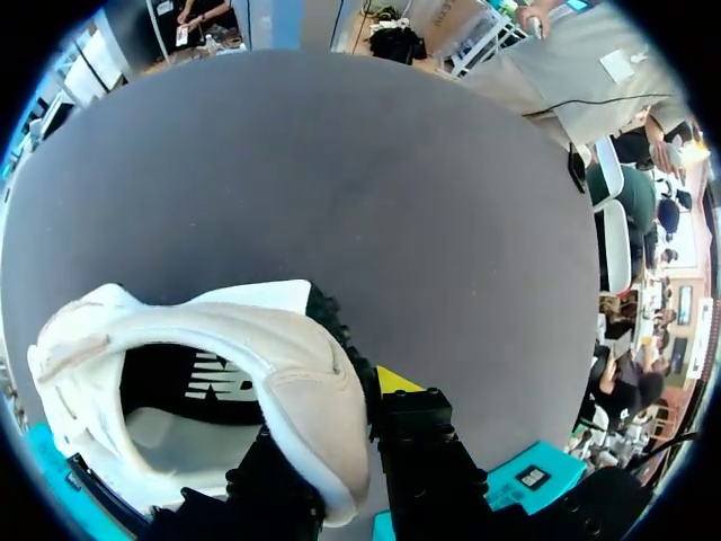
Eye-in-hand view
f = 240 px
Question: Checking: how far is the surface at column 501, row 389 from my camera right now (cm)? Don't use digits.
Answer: twenty-five centimetres

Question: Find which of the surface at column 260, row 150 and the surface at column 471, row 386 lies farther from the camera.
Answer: the surface at column 471, row 386

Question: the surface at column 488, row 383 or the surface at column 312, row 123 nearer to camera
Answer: the surface at column 312, row 123

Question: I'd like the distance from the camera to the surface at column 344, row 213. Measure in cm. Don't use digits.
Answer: twenty-one centimetres

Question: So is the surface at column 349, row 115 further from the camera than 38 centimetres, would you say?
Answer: no

